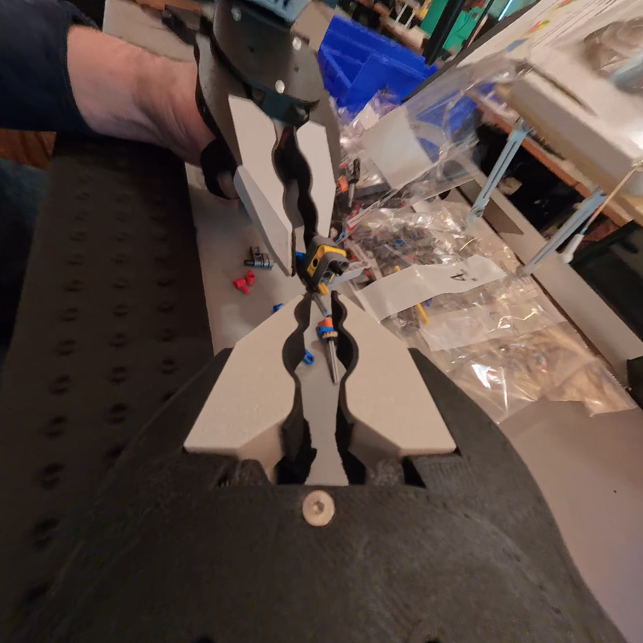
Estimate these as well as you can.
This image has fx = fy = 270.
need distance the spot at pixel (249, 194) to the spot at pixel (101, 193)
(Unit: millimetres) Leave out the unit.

146

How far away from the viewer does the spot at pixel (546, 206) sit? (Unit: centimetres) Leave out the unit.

172.3

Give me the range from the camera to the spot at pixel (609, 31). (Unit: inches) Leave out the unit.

11.3

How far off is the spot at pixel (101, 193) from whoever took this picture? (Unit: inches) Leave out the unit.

8.3

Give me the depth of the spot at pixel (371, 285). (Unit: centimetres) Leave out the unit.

27.4

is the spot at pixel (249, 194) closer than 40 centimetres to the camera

Yes.

